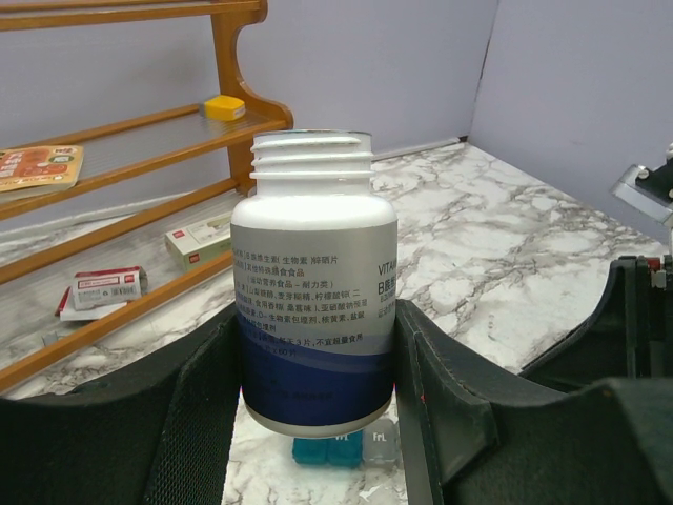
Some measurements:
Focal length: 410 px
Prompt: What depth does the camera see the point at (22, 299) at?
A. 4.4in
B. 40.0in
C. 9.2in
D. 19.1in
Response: D

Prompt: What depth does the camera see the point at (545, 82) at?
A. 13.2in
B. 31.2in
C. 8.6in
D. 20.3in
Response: B

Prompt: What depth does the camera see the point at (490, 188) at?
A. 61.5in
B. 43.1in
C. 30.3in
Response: C

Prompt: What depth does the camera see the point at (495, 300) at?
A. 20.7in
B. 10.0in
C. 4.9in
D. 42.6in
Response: A

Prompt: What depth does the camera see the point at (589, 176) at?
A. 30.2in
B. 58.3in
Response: A

